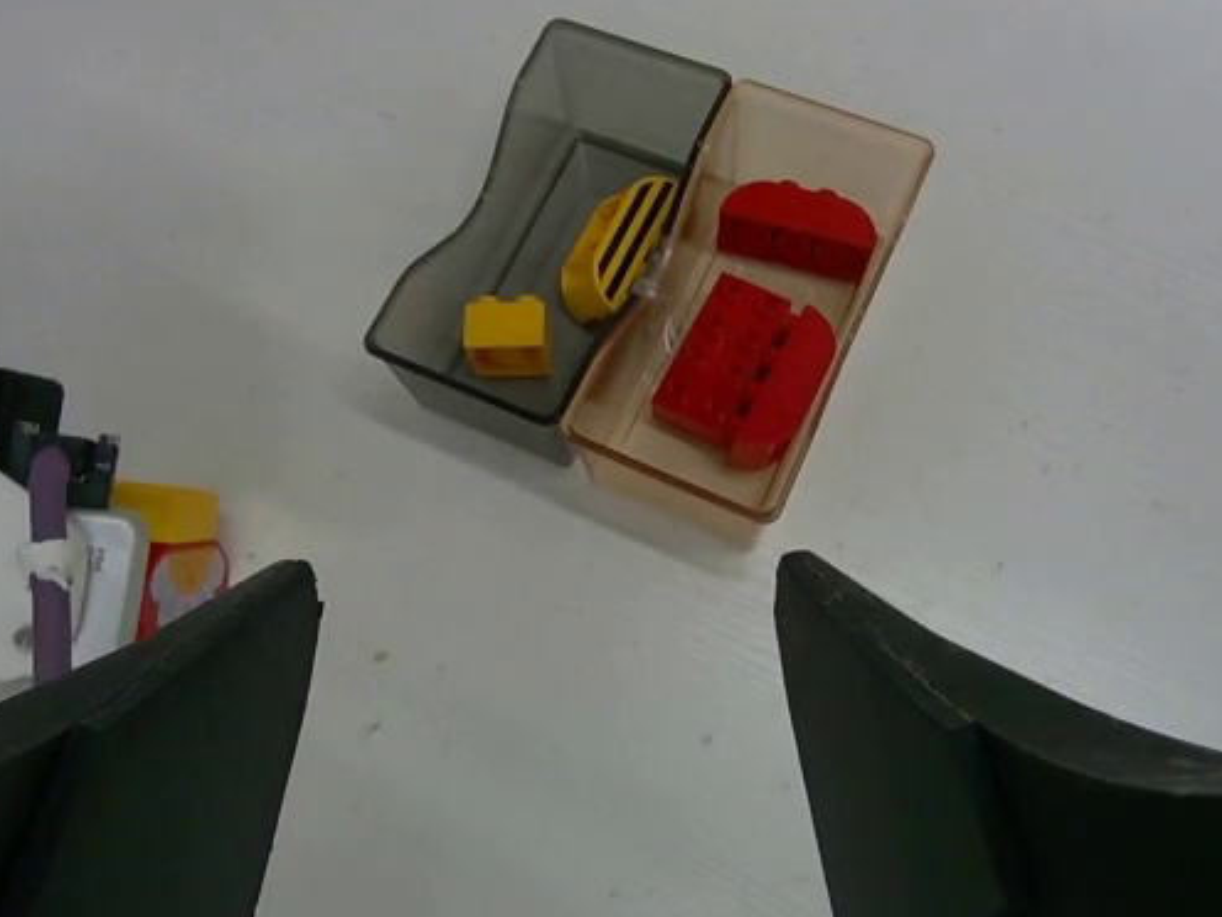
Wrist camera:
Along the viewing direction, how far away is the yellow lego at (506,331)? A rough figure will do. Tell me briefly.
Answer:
Measured from the camera, the yellow lego at (506,331) is 380 mm away.
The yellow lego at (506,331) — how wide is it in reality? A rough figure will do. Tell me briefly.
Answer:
For the yellow lego at (506,331), the width is 33 mm.
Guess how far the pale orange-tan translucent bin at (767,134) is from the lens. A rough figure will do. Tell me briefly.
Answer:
The pale orange-tan translucent bin at (767,134) is at a depth of 384 mm.
